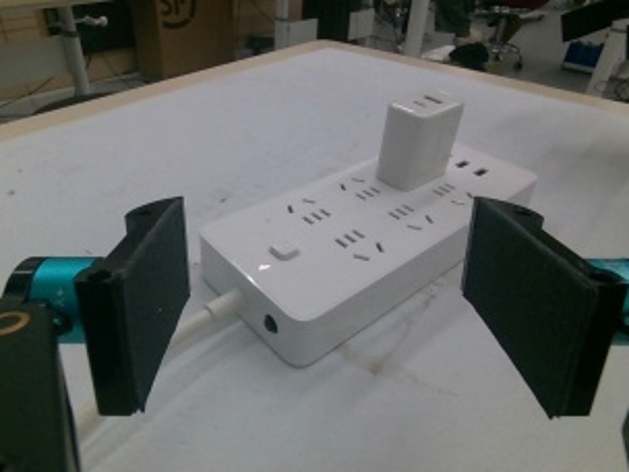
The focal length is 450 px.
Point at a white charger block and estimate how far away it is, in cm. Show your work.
Pixel: (423, 119)
Opposite edges: (405, 189), (429, 92)
Span in the image = √((429 − 405)² + (189 − 92)²) = 100 px
Actual span ≈ 6.0 cm
Distance from the camera = focal length × actual span / span in the image = 450 × 6.0 / 100 = 27.0 cm
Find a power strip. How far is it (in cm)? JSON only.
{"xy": [325, 253], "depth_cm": 22.3}
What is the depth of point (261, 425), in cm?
17.8
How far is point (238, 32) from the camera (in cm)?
296.1
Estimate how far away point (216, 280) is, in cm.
23.3
